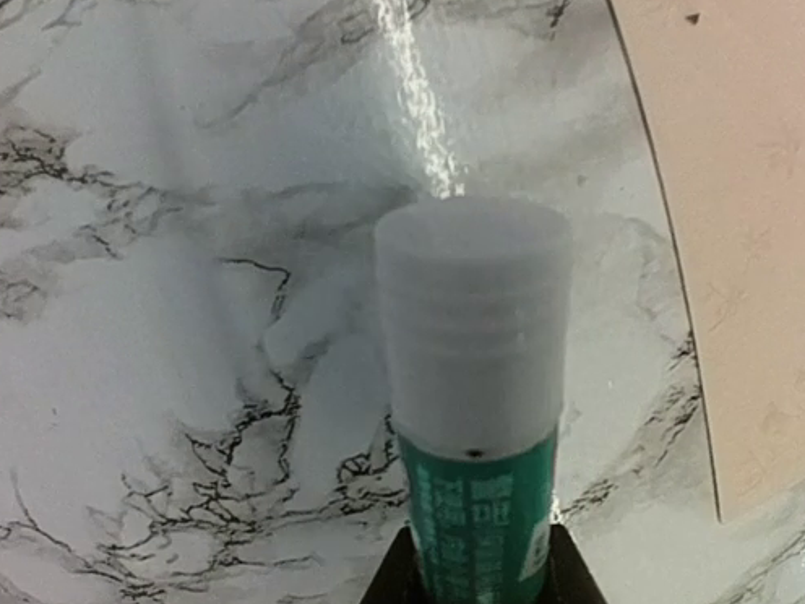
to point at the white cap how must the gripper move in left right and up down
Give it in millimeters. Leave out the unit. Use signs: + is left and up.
1, 58
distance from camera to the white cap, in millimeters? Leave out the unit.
50
